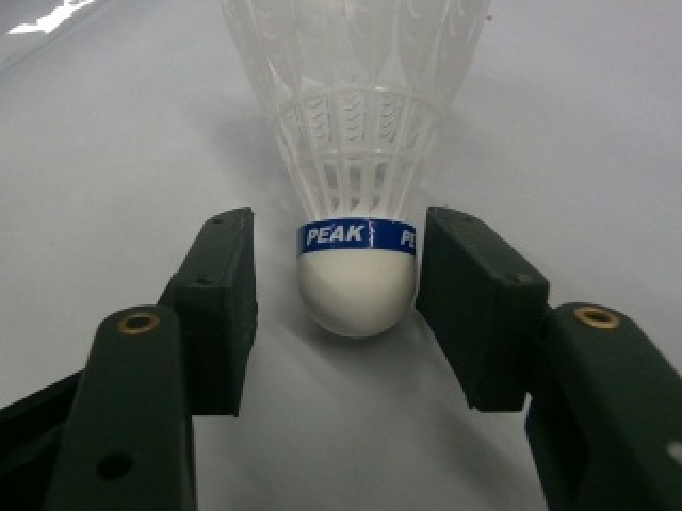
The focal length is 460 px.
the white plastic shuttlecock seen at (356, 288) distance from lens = 9.1 centimetres
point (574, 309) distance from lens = 7.2 centimetres
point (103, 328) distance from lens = 6.4 centimetres
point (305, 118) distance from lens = 8.8 centimetres
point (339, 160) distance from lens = 8.8 centimetres
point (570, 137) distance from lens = 13.3 centimetres
